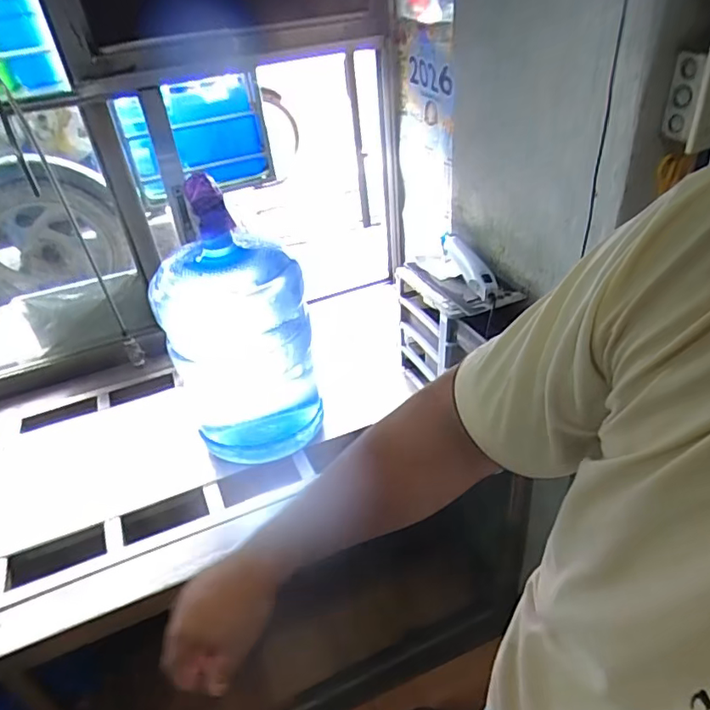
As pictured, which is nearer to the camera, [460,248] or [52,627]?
[52,627]

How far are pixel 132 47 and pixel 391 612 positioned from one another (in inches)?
59.48

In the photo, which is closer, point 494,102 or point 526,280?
point 494,102

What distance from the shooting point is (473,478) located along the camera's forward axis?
0.472 metres

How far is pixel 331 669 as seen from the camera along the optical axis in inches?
57.35

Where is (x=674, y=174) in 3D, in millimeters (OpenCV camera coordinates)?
(451, -254, 780)

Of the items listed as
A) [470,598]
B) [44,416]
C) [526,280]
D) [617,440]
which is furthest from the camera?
[470,598]

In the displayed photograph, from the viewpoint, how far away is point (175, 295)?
36.48 inches

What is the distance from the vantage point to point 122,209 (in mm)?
1390

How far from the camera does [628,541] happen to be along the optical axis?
274 millimetres

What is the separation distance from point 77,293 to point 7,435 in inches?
14.54

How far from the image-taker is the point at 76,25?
1143mm

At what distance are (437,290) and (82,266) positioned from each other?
7.025ft

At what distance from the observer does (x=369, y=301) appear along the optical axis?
1743 millimetres

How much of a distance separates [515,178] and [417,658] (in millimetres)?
1225

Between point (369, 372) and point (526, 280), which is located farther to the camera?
point (369, 372)

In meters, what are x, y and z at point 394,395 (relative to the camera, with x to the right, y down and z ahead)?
(0.140, 0.142, 1.958)

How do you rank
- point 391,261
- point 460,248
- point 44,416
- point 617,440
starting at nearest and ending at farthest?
point 617,440 → point 460,248 → point 44,416 → point 391,261

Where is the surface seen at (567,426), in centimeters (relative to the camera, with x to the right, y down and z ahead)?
(13.2, 4.5, 34.3)

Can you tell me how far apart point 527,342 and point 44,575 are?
0.951 meters

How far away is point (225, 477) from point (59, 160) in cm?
190.1

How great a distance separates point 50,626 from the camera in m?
0.879

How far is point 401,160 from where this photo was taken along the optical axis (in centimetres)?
148.0
